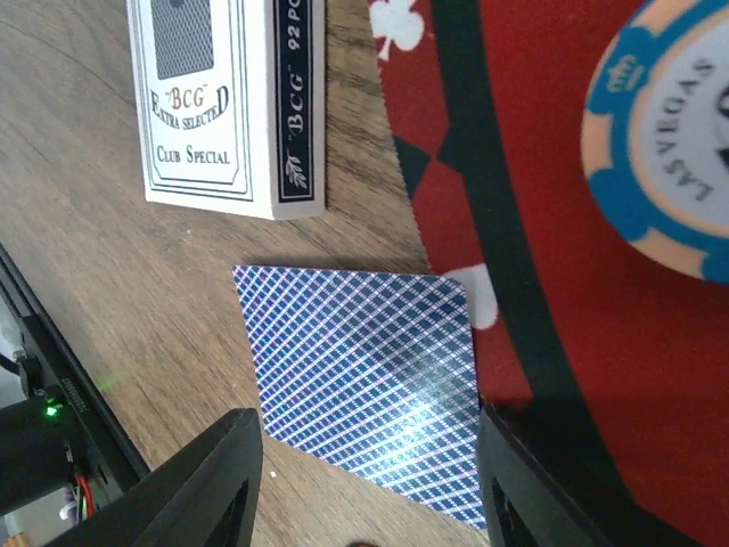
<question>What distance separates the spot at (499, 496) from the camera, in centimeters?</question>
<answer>8.8 centimetres.</answer>
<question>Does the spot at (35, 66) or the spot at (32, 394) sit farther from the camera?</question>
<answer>My answer is the spot at (32, 394).</answer>
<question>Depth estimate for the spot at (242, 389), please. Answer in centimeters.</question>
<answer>16.3 centimetres, roughly.</answer>
